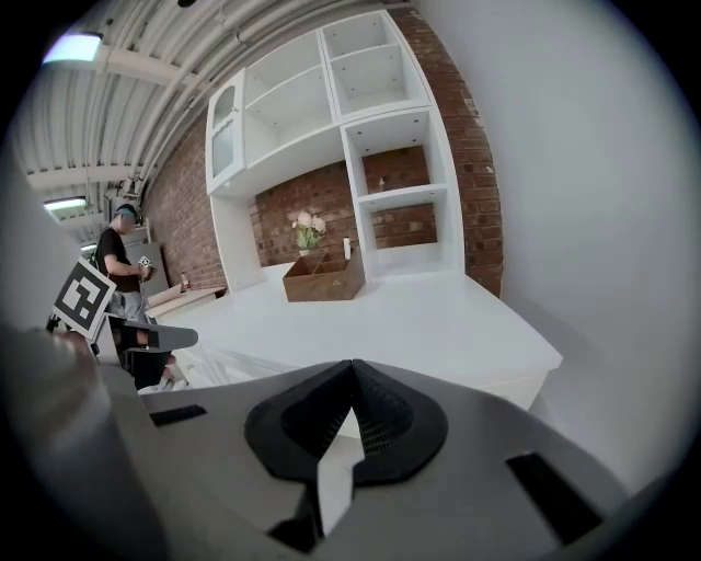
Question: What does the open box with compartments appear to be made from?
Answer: It appears to be made of brown wood.

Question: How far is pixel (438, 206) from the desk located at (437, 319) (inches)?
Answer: 17.7 inches

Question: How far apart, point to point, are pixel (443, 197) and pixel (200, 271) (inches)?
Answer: 76.9 inches

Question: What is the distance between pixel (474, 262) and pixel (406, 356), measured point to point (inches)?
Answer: 28.4 inches

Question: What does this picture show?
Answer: It shows a fisheye view over a gripper facing a mostly empty white counter with a white shelving unit, a brown box and flowers, with a person standing off to the left.

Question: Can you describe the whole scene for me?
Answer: A gripper with black fingertips points toward a white work surface with white cabinets and open cubbies above it, set against a brick wall. A brown divided box and some pale flowers sit toward the back of the surface. Off to the left, someone in a dark shirt and a cap stands under a ceiling with exposed pipes and lights.

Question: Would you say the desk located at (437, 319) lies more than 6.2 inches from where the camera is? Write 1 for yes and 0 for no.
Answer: 1

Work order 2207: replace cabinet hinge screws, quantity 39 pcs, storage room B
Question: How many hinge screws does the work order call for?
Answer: 39 pcs

